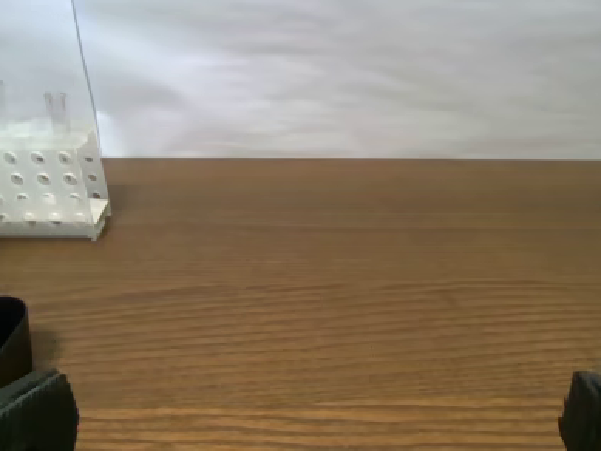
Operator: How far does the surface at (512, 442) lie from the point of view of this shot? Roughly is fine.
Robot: Approximately 0.28 m
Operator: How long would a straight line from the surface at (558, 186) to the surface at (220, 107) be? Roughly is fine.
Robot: Approximately 0.41 m
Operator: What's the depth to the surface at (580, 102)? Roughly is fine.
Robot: Approximately 0.62 m
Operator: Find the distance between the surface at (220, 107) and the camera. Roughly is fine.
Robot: Approximately 0.60 m
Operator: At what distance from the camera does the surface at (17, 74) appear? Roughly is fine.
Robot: Approximately 0.58 m
